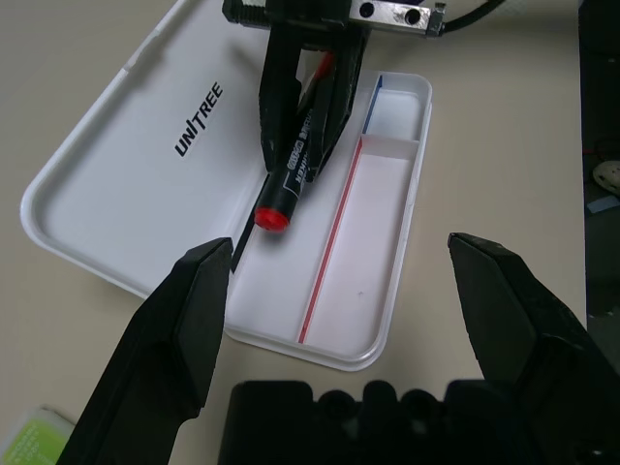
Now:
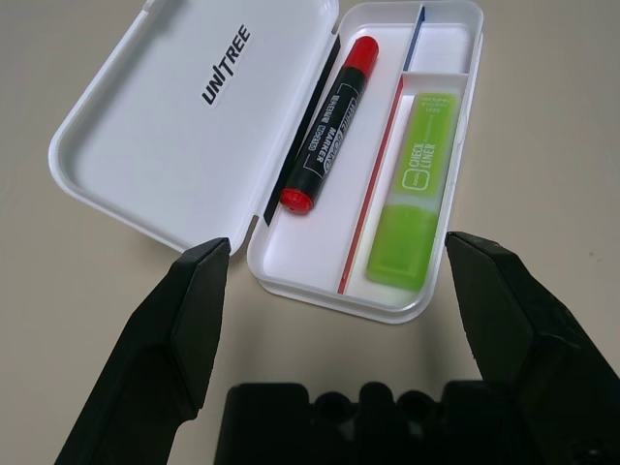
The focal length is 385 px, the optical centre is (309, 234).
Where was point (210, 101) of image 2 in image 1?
[182, 153]
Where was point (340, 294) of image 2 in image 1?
[300, 344]
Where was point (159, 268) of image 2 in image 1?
[122, 312]
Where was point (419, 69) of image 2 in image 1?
[376, 132]
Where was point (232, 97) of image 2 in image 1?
[203, 150]
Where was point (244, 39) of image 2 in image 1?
[217, 95]
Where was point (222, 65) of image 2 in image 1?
[195, 119]
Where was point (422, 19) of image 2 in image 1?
[380, 86]
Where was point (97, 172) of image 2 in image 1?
[68, 223]
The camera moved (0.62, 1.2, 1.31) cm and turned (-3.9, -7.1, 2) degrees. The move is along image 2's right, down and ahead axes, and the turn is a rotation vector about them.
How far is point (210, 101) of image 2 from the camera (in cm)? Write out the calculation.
In image 1: (182, 153)
Lens distortion: small
Without the rotation = (182, 153) rotated by (3.9, 7.1, -2) degrees = (228, 132)
Parallax in y = 132 − 101 = 31 px
Pixels from centre = 132 − 234 = -102 px
Depth = (focal length × move down − pixels from centre × move ahead) ÷ parallax = (385 × 1.2 − (-102) × 1.31) ÷ 31 = (462 − (-133.62)) ÷ 31 = 595.62 ÷ 31 = 19.2 cm
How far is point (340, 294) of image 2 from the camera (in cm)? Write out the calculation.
In image 1: (300, 344)
Lens distortion: small
Without the rotation = (300, 344) rotated by (3.9, 7.1, -2) degrees = (351, 316)
Parallax in y = 316 − 294 = 22 px
Pixels from centre = 316 − 234 = 82 px
Depth = (focal length × move down − pixels from centre × move ahead) ÷ parallax = (385 × 1.2 − 82 × 1.31) ÷ 22 = (462 − 107.42) ÷ 22 = 354.58 ÷ 22 = 16.1 cm
